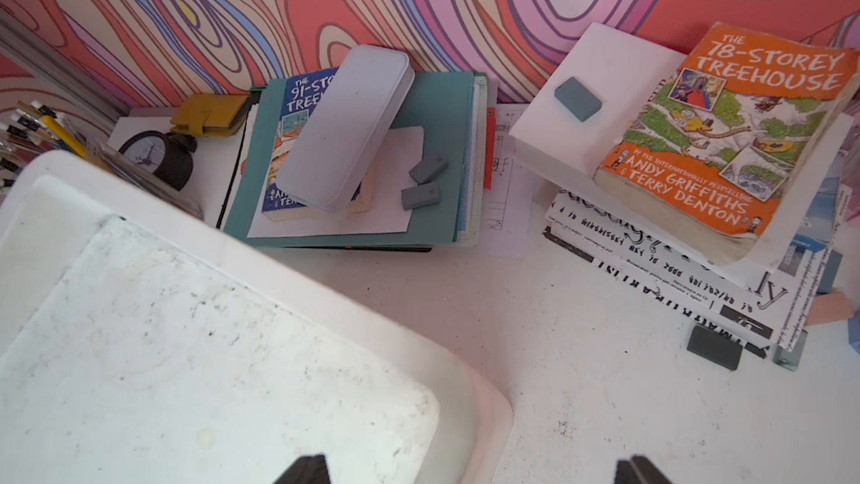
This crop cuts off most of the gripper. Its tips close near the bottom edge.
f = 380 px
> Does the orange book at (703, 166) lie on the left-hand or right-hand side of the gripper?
right
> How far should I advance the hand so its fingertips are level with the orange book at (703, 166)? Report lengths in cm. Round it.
25 centimetres
